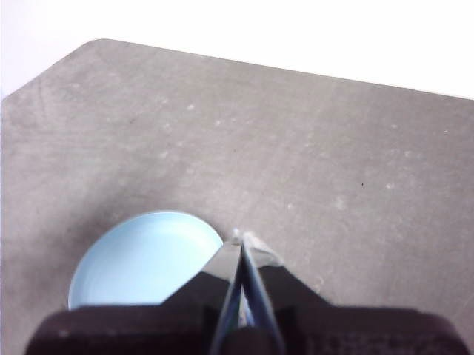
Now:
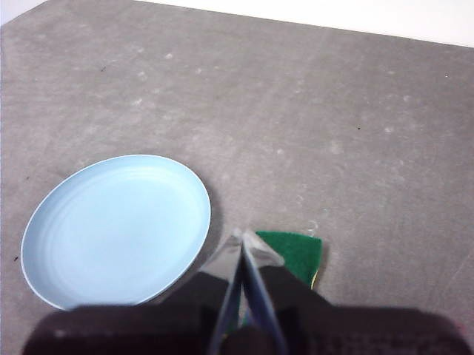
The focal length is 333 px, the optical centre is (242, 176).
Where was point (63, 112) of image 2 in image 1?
[98, 165]
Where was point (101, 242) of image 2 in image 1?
[135, 293]
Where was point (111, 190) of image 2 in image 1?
[142, 244]
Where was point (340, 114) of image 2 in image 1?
[345, 169]
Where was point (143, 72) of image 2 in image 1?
[168, 124]
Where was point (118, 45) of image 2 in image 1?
[144, 96]
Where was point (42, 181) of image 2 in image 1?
[83, 233]
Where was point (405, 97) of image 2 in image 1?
[406, 153]
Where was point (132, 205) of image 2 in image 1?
[160, 258]
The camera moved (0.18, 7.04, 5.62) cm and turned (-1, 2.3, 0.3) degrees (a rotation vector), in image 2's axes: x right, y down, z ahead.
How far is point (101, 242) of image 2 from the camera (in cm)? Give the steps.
Match in image 1: (135, 293)
Lens distortion: small
With the camera's turn undone = (135, 293) rotated by (1, -2.3, -0.3) degrees = (121, 289)
Parallax in y = 289 - 242 = 47 px
Pixels from centre = 289 - 176 = 113 px
Depth = (focal length * move down - pixels from centre * move ahead) / parallax = (333 * 7.04 - 113 * 5.62) / 47 = (2344.32 - 635.06) / 47 = 1709.26 / 47 = 36.4 cm
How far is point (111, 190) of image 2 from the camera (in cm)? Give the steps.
Match in image 1: (142, 244)
Lens distortion: small
With the camera's turn undone = (142, 244) rotated by (1, -2.3, -0.3) degrees = (128, 239)
Parallax in y = 239 - 190 = 49 px
Pixels from centre = 239 - 176 = 63 px
Depth = (focal length * move down - pixels from centre * move ahead) / parallax = (333 * 7.04 - 63 * 5.62) / 49 = (2344.32 - 354.06) / 49 = 1990.26 / 49 = 40.6 cm
